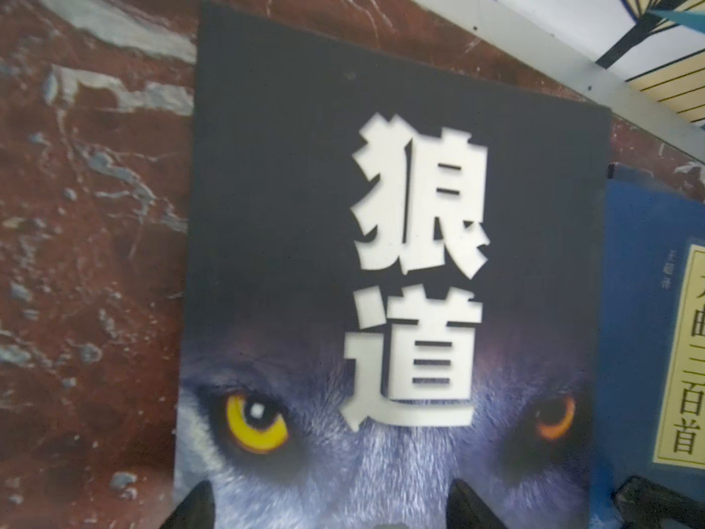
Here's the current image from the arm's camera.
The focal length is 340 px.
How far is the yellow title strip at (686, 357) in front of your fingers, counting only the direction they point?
About 6 centimeters

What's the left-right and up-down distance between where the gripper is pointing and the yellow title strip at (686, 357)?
15 centimeters to the right, 0 centimeters up

